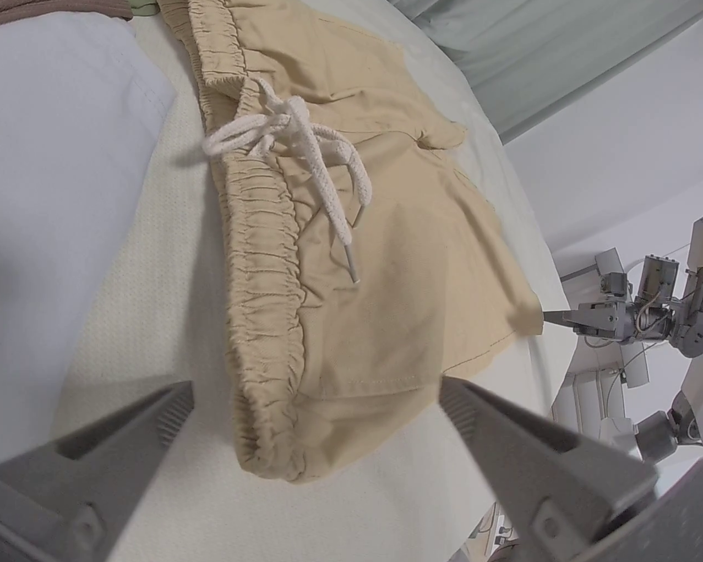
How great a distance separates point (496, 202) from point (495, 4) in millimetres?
1226

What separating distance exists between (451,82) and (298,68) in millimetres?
926

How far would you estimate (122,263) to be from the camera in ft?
0.305

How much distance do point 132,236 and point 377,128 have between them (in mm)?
219

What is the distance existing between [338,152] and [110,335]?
13.5 centimetres

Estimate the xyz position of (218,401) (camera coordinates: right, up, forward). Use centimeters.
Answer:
(-5.2, -5.1, 10.5)

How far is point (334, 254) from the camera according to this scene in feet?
0.445

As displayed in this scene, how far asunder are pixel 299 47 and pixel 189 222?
6.31 inches

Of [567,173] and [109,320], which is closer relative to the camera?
[109,320]

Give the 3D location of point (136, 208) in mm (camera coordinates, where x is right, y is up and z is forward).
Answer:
(-93, 30, 99)

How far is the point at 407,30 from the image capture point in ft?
2.430

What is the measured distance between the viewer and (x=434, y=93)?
53.0cm

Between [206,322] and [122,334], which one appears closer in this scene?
[122,334]

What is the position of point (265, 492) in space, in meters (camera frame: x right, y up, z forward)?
(-0.033, -0.092, 0.105)

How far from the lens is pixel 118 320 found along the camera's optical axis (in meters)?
0.086

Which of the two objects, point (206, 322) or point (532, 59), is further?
point (532, 59)

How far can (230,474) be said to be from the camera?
0.098 m

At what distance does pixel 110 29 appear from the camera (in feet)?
0.240

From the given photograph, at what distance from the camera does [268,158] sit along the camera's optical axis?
0.123 meters

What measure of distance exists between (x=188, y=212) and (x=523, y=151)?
2341 millimetres

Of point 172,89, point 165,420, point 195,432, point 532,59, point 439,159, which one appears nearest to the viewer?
point 165,420

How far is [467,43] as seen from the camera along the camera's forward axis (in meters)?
1.101

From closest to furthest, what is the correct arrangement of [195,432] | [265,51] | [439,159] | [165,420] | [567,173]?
[165,420], [195,432], [265,51], [439,159], [567,173]
